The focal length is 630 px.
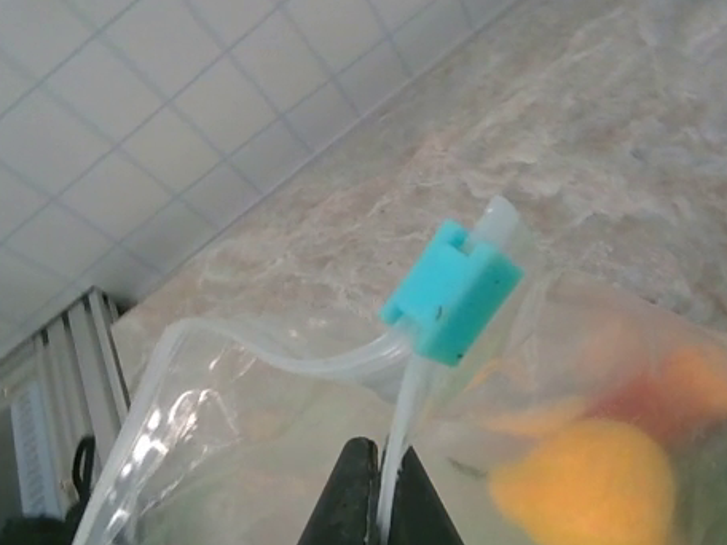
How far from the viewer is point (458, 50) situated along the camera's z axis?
0.60m

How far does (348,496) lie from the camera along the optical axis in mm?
73

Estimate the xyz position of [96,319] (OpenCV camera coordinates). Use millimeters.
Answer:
(-277, 48, 650)

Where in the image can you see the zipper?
(407, 407)

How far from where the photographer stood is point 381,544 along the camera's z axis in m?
0.07

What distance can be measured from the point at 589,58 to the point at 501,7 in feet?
0.56

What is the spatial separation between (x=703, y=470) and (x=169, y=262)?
0.55 m

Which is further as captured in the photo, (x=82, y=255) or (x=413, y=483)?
(x=82, y=255)

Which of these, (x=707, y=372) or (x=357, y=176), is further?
(x=357, y=176)

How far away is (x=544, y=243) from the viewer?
1.558 ft

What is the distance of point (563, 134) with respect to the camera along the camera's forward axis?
510 mm

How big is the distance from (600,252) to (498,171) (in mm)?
115

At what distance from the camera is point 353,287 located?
532 mm

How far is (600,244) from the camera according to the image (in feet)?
1.49

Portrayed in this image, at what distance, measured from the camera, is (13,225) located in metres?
0.57

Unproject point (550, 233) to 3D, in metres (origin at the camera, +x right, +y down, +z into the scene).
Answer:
(0.143, -0.030, 0.476)

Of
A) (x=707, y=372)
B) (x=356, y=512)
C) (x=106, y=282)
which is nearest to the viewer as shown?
(x=356, y=512)

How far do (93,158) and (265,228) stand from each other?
0.556ft
